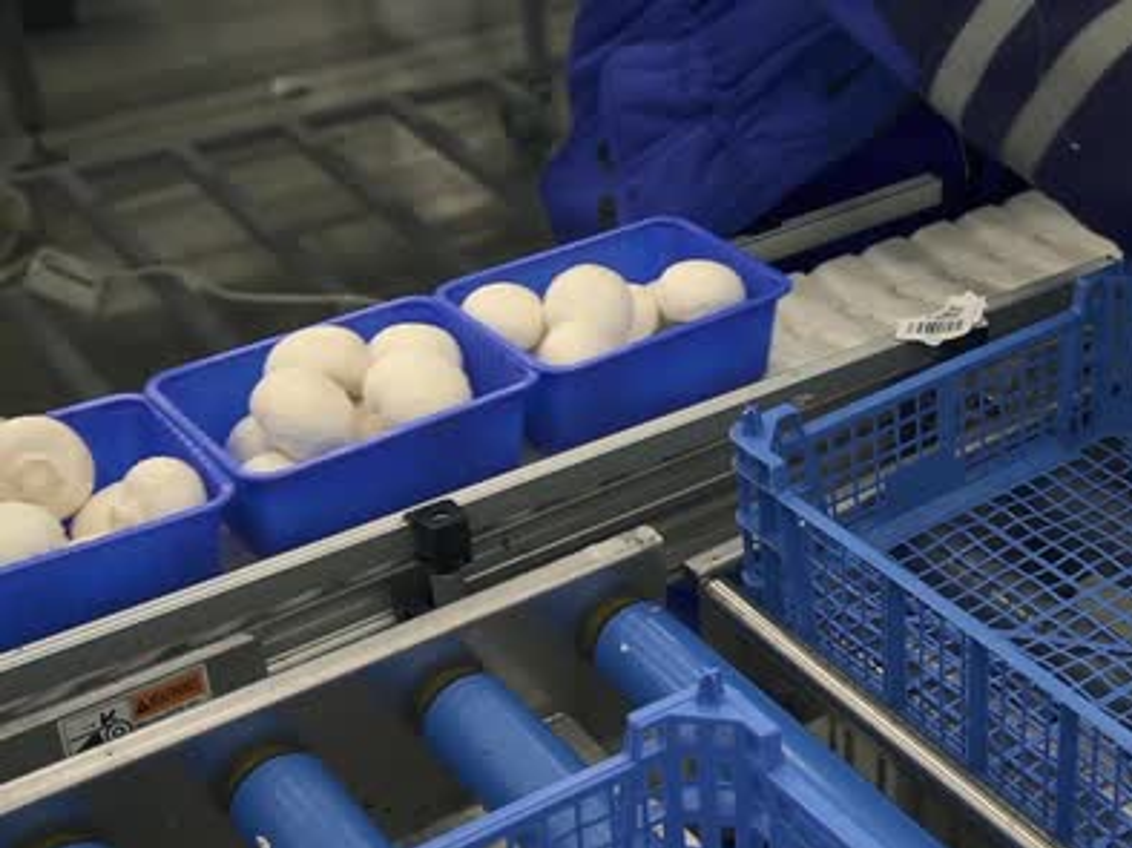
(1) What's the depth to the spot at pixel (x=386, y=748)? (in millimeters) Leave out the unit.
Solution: 1424
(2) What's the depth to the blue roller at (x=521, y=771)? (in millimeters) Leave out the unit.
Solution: 1341
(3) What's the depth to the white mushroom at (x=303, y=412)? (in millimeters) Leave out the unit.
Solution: 1463
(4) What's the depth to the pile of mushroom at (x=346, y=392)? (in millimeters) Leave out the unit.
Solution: 1528
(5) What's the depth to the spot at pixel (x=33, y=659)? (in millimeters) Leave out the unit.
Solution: 1358
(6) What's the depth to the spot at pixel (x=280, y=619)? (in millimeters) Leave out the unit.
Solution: 1434
